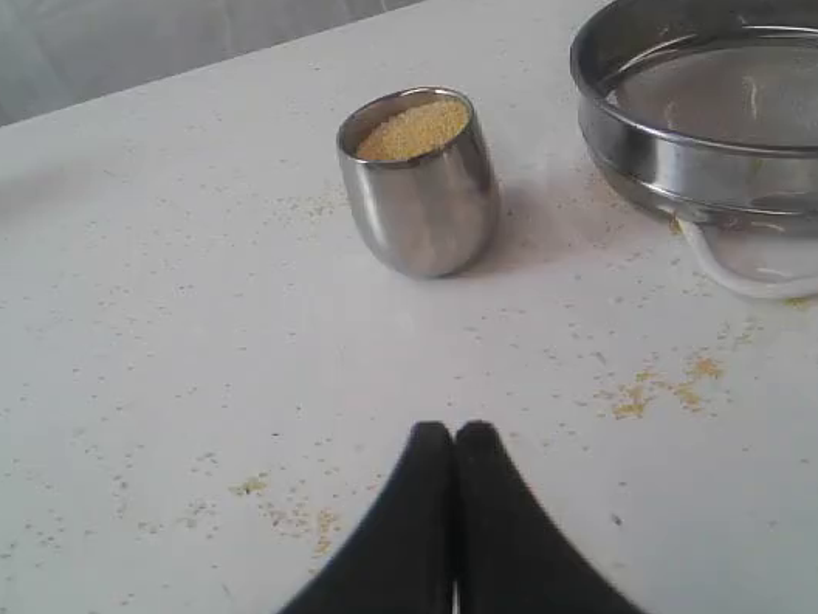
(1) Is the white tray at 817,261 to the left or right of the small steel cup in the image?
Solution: right
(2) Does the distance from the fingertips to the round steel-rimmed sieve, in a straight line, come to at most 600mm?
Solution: yep
